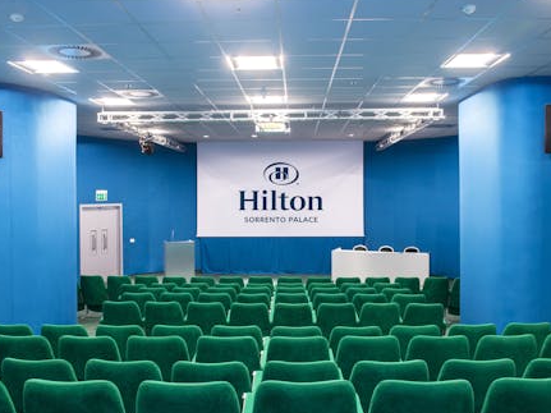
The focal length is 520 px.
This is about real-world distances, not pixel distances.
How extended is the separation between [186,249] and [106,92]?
638 cm

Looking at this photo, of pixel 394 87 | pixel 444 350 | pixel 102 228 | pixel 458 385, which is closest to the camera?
pixel 458 385

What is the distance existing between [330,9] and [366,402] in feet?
12.6

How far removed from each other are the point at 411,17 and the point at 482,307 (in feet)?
18.6

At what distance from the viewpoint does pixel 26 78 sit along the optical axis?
8.48 meters

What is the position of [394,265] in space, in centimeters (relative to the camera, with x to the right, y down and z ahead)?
(294, 145, 1279)

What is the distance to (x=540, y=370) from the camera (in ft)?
12.1

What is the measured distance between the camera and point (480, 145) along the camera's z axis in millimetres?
9410

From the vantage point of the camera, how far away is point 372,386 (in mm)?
3573

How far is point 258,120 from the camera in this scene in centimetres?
1082

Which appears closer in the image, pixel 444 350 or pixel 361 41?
pixel 444 350

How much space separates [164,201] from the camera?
57.6 feet

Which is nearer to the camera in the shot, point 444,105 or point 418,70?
point 418,70

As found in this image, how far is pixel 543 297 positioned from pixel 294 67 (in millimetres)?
5339

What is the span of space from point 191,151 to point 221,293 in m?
10.8

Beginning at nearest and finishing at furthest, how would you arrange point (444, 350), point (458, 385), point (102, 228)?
point (458, 385), point (444, 350), point (102, 228)

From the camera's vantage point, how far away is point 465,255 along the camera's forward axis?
9.90 metres

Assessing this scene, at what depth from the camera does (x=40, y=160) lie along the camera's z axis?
932 centimetres

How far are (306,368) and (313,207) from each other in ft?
43.6

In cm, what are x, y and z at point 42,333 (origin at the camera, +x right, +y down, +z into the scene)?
(-252, 137, 557)

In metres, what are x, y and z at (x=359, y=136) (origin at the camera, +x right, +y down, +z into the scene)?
(2.61, -2.17, 15.96)

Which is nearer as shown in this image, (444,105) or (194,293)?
(194,293)

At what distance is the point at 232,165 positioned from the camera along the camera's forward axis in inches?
662
